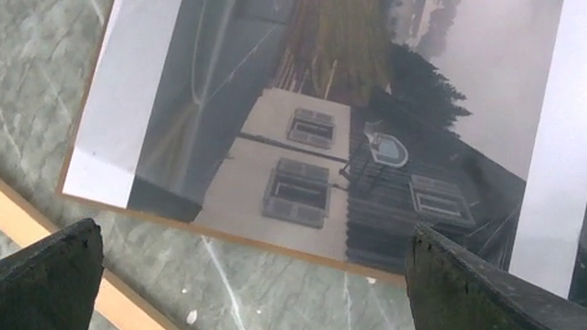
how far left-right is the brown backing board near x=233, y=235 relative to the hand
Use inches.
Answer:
left: 0.7 in
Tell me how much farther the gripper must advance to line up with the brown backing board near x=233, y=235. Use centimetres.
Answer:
8.3 cm
